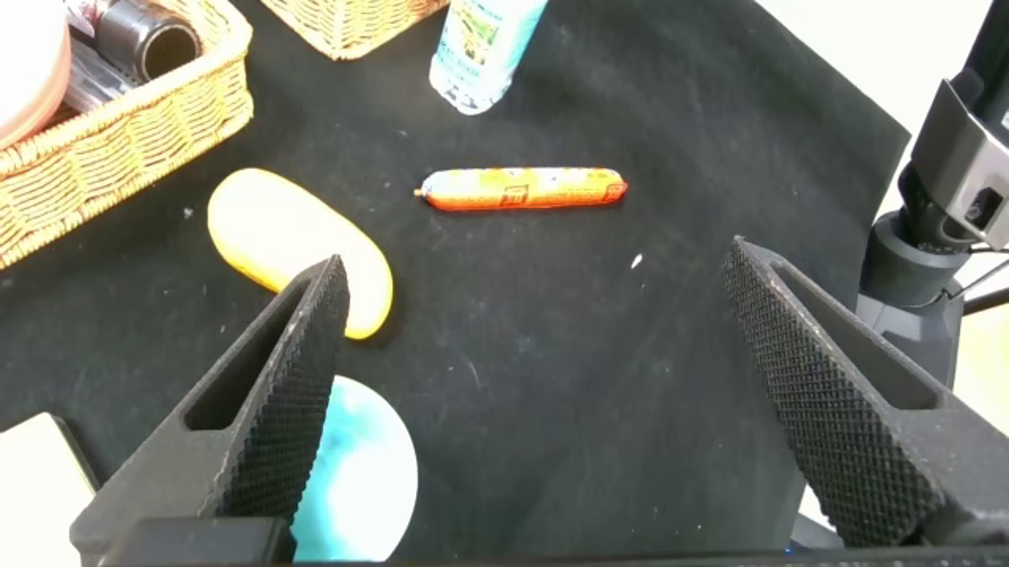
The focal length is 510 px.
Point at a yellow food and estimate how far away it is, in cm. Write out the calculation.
Position in the image: (278, 230)
Opposite edges: (213, 193), (389, 304)
Size in the image = sqrt((389 - 213)^2 + (304 - 193)^2) = 208 px
Physical size: about 11.2 cm
Distance = focal length * physical size / size in the image = 510 * 11.2 / 208 = 27.5 cm
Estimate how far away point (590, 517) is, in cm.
30.6
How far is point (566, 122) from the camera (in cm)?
44.5
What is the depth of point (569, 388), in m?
0.34
